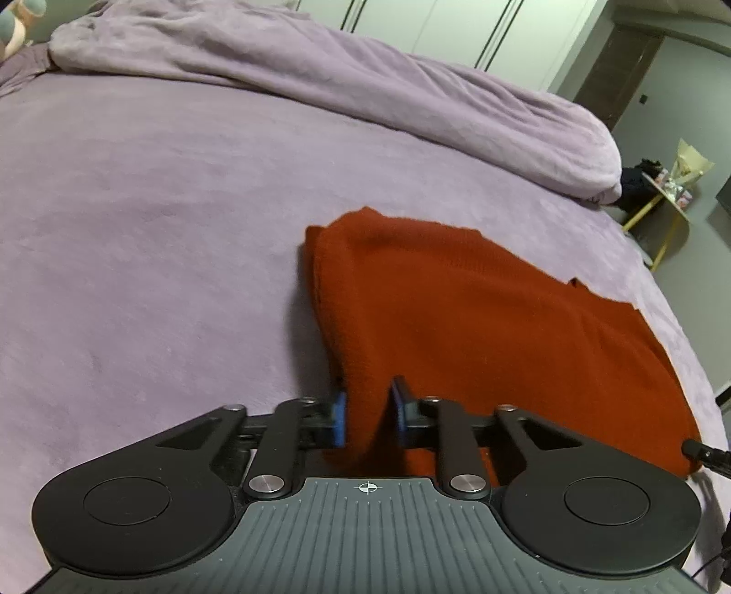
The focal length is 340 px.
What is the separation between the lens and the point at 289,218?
0.282 m

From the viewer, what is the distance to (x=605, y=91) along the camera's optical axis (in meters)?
2.244

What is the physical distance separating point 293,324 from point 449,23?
2.024 meters

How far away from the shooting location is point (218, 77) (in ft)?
1.555

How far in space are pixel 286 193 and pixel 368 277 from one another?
0.466 ft

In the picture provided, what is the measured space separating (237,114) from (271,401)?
416mm

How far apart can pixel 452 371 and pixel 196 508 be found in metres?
0.164

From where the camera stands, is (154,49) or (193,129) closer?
(193,129)

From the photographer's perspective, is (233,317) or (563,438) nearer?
(563,438)

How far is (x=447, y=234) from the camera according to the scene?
282mm

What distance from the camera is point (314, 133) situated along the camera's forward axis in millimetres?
431

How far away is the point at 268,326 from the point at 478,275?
16.1 centimetres

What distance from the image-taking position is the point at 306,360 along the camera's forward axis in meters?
0.197

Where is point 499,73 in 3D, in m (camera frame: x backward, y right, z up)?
(-1.569, 0.780, 1.341)

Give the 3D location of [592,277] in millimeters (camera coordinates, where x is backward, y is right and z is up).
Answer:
(-432, 340, 38)

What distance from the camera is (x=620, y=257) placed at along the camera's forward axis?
55.6 cm

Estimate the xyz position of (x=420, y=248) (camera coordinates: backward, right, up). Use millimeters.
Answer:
(-264, 43, 42)

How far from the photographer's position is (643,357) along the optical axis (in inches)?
10.82

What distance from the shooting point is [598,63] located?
2319mm

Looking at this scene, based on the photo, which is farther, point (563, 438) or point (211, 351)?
point (211, 351)

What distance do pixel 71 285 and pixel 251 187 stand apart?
0.610 feet

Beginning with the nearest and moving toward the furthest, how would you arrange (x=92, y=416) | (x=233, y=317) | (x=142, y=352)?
(x=92, y=416) < (x=142, y=352) < (x=233, y=317)

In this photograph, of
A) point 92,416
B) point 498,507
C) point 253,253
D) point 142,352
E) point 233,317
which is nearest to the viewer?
point 498,507
